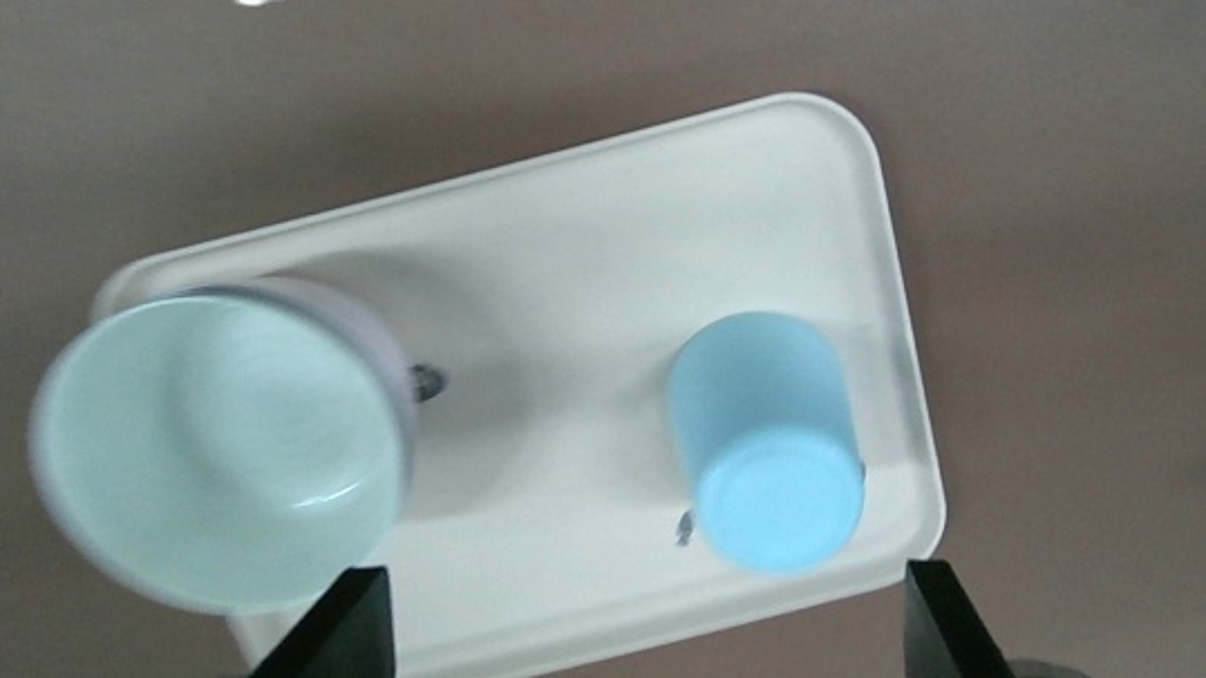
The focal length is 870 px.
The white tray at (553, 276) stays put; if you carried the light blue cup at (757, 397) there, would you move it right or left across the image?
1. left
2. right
1. left
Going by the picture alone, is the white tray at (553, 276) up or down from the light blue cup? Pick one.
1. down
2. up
2. up
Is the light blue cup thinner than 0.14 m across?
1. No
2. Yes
2. Yes
